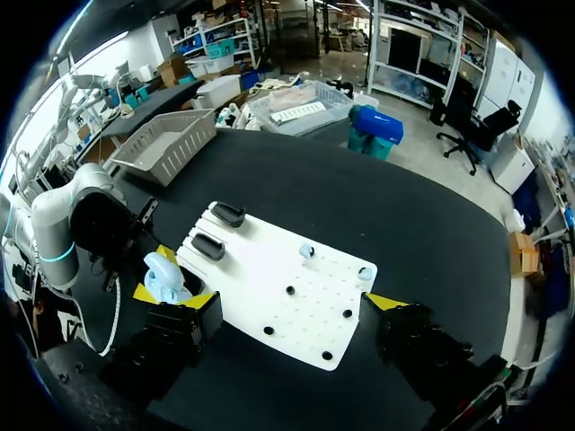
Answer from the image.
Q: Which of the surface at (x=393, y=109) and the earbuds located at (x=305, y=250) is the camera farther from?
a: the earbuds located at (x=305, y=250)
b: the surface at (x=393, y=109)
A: b
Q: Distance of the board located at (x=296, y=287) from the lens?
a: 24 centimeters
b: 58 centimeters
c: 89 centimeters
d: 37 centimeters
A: a
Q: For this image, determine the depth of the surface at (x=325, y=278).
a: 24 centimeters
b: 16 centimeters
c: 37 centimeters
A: a
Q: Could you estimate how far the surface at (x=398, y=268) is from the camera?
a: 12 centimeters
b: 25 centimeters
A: b
